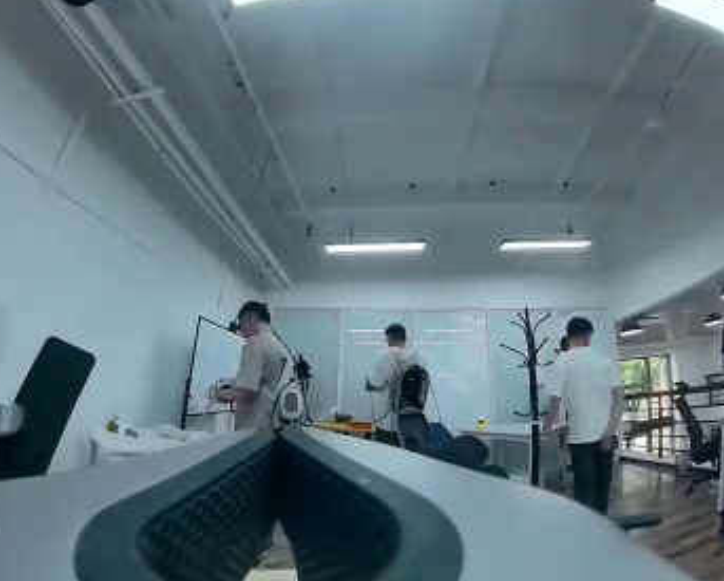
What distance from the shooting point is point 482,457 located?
1.18m

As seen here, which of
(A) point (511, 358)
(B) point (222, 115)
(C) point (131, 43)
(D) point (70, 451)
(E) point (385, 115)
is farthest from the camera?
(A) point (511, 358)

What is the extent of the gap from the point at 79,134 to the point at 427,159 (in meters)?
3.45

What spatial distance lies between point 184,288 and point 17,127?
2054 mm

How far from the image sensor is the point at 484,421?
3631mm

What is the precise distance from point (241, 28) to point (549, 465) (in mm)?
5991

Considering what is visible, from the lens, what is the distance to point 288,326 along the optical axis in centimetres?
481.1

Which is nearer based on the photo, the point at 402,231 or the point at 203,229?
the point at 203,229

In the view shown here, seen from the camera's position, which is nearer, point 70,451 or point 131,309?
point 70,451

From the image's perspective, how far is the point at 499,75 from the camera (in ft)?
8.25

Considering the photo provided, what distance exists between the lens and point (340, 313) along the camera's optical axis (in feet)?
15.90

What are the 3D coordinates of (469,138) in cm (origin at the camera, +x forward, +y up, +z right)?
(330.8, 162.0, 122.0)

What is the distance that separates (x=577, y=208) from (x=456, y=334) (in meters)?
2.42

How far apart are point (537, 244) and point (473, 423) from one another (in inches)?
96.73

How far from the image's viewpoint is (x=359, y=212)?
171.44 inches

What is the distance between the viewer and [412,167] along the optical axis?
378.2 centimetres

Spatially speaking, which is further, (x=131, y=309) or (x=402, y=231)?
(x=402, y=231)

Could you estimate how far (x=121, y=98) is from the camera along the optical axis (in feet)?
4.53

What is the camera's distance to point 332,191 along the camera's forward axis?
4202 mm

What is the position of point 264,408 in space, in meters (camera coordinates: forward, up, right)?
(1.735, -0.693, -0.539)

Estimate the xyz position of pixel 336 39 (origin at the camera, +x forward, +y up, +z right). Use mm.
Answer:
(2147, 1998, -114)

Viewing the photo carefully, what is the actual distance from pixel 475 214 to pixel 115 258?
4.35 m

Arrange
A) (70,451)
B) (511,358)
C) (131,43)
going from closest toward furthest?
(70,451) → (131,43) → (511,358)
